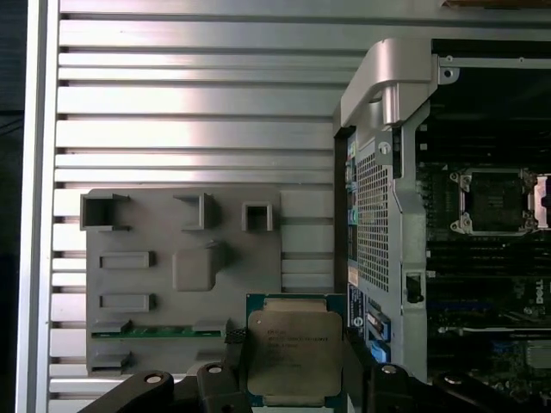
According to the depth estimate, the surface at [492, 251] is 37 cm from the camera.
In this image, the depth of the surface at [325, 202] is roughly 40 cm.
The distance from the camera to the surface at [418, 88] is 23 cm.
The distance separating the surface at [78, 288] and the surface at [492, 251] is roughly 47 cm.
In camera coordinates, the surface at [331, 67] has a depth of 40 cm.
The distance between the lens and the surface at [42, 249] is 39 cm.
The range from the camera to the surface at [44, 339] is 38 cm.
